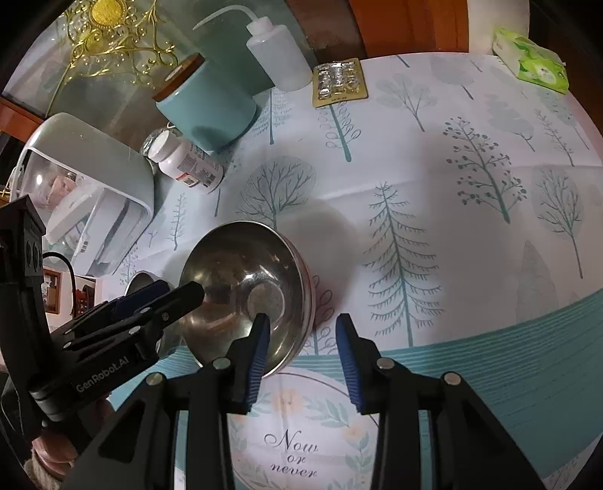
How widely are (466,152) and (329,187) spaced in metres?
0.148

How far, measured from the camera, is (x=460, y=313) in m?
0.148

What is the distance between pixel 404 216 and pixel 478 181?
8.6 cm

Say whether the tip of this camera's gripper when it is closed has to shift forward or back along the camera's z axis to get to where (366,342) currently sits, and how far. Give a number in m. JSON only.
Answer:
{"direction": "back", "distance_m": 0.035}

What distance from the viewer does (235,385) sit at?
0.220ft

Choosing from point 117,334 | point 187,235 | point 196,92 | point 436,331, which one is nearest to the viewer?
point 117,334

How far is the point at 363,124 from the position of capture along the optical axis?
21.8cm

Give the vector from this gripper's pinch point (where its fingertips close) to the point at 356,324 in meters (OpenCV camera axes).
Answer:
(0.043, 0.016, 0.050)

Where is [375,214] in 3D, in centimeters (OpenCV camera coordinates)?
(6.4, -4.0, 19.3)

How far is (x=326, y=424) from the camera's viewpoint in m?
0.166

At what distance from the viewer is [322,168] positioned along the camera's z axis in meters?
0.224

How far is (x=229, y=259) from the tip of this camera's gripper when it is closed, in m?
0.077

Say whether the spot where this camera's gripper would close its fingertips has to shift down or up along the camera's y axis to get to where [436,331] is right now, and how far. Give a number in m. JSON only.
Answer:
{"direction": "down", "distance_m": 0.020}

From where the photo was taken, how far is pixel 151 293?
0.165 meters

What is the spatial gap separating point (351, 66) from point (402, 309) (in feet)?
1.069

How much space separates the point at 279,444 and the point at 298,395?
0.066 meters

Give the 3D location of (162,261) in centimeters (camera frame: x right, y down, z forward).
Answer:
(-20.6, 0.3, 29.6)

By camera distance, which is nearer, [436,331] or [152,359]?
[152,359]

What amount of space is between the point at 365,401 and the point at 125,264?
18.35 inches

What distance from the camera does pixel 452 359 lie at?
0.465ft

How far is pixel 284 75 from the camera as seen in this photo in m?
0.252

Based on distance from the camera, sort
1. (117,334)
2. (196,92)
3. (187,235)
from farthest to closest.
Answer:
(187,235), (196,92), (117,334)

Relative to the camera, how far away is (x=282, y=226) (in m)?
0.226

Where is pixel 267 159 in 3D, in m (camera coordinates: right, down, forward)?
(-0.042, -0.120, 0.257)

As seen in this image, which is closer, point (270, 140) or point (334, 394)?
point (334, 394)

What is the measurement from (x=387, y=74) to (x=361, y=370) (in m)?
0.338

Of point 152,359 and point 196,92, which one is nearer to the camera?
point 152,359
